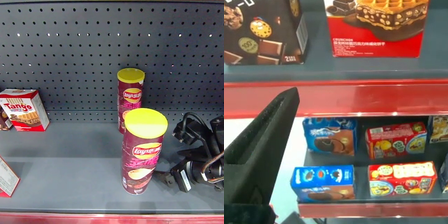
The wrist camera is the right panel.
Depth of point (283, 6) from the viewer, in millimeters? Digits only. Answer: 206
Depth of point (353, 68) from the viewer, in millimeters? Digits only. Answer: 232
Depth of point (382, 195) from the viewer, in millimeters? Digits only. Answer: 508
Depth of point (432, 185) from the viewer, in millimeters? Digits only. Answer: 474
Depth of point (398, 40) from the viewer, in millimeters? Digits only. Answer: 218
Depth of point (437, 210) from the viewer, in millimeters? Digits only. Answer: 498
